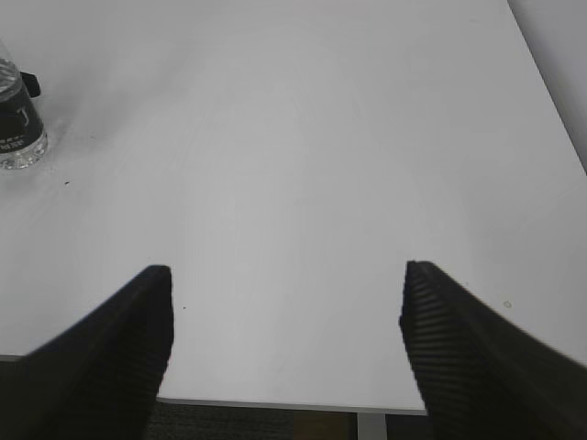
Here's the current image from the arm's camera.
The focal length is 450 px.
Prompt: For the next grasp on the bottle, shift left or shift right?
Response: left

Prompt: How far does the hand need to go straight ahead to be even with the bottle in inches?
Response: 12.1

